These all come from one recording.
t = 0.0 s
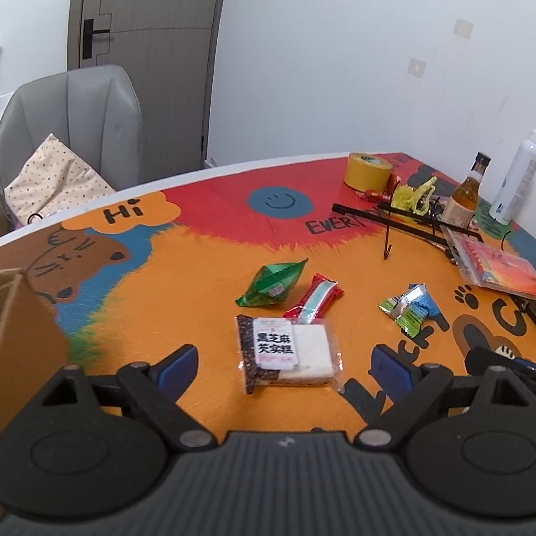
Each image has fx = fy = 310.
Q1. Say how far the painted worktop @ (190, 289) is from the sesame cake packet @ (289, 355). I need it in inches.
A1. 4.9 in

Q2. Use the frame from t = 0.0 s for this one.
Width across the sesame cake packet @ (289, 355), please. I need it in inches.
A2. 2.1 in

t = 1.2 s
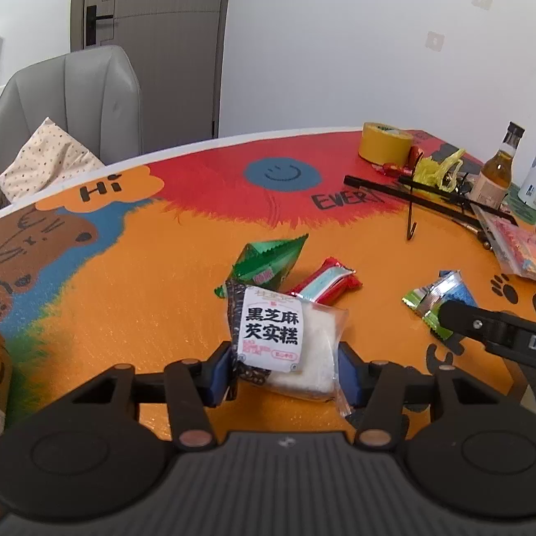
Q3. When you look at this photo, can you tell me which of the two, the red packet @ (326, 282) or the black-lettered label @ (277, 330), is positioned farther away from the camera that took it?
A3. the red packet

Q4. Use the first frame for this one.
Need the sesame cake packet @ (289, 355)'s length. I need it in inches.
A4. 3.0 in

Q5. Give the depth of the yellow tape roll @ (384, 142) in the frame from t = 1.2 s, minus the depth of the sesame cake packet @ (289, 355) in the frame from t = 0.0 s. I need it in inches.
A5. 7.2 in

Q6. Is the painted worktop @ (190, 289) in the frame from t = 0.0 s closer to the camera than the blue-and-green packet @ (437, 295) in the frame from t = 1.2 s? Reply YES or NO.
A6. NO

